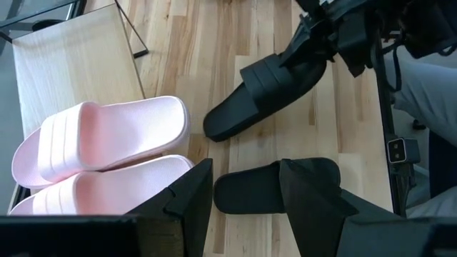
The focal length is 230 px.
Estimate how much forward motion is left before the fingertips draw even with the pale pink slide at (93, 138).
Around 20.3 cm
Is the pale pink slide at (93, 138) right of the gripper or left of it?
Left
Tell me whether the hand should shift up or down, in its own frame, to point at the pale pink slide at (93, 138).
Down
